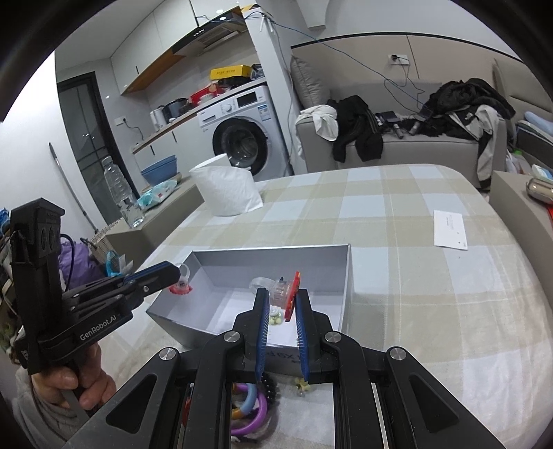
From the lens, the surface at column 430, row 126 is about 88 centimetres away.
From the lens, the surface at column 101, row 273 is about 96 centimetres away.
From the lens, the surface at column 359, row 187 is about 40 centimetres away.
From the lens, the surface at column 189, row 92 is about 174 centimetres away.
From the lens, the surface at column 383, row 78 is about 117 centimetres away.
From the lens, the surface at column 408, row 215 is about 28 centimetres away.
